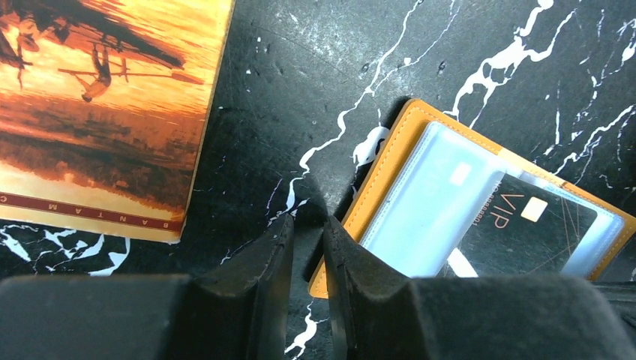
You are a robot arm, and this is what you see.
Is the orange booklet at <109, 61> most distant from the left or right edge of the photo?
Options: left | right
right
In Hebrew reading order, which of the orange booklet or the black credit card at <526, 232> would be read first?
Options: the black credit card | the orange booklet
the black credit card
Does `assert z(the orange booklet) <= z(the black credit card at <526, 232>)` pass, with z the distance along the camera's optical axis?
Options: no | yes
yes
